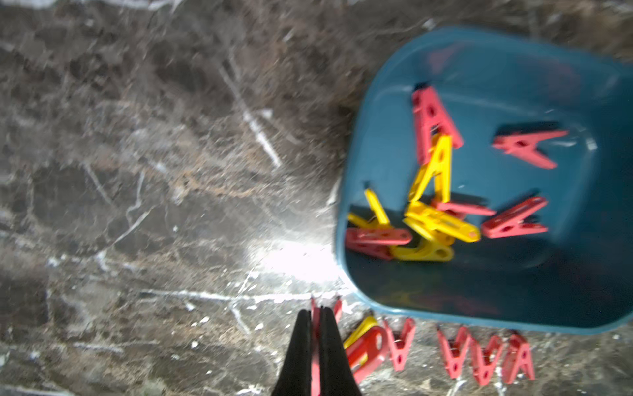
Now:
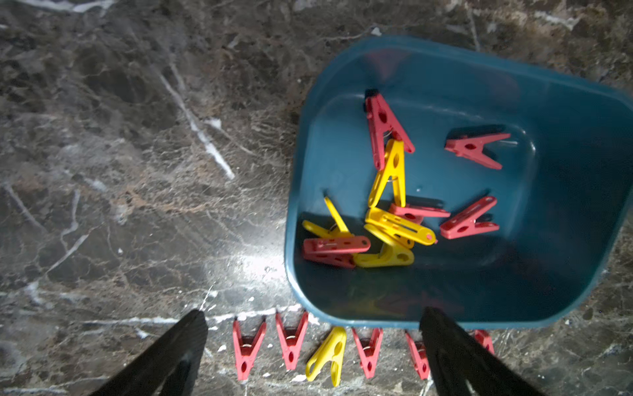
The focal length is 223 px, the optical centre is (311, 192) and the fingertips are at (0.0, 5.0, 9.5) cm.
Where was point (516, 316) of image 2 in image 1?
[561, 322]
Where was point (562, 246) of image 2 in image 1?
[620, 253]
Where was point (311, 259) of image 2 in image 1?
[352, 248]
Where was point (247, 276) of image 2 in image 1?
[286, 261]
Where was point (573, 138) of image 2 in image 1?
out of view
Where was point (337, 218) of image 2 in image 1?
[377, 210]
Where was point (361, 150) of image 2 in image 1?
[405, 144]
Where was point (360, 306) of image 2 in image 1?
[398, 298]
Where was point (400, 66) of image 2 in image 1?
[453, 60]
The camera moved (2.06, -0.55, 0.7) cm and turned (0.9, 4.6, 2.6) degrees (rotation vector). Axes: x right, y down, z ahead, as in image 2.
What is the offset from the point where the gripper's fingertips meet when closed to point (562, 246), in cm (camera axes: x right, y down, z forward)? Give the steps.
Same point in image 1: (620, 253)
Lens distortion: small
Corrected for the turn = (620, 253) rotated by (-0.9, -4.6, -2.6) degrees = (576, 238)
Parallax in x = 576 - 562 = 14 px
Pixels from centre = 576 - 311 = 265 px
Depth = (focal length * move right - pixels from centre * move ahead) / parallax = (223 * 2.06 - 265 * 0.7) / 14 = (459.38 - 185.5) / 14 = 273.88 / 14 = 19.6 cm
Right of the camera ≈ 22.2 cm
Down from the camera ≈ 4.4 cm
Offset = (right, down, depth) - fingertips = (22.2, 4.4, 19.6) - (0.0, 5.0, 9.5) = (22.2, -0.6, 10.1) cm
If I closed now, would that point be between the fingertips? no
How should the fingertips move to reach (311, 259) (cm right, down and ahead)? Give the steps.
Same point in image 1: (352, 248)
Lens distortion: small
Corrected for the turn = (352, 248) rotated by (-0.9, -4.6, -2.6) degrees = (336, 250)
Parallax in x = 336 - 311 = 25 px
Pixels from centre = 336 - 311 = 25 px
Depth = (focal length * move right - pixels from centre * move ahead) / parallax = (223 * 2.06 - 25 * 0.7) / 25 = (459.38 - 17.5) / 25 = 441.88 / 25 = 17.7 cm
Right of the camera ≈ 0.0 cm
Down from the camera ≈ 5.0 cm
Offset = (right, down, depth) - fingertips = (0.0, 5.0, 17.7) - (0.0, 5.0, 9.5) = (0.0, 0.0, 8.2) cm
If I closed now, would that point be between the fingertips? no
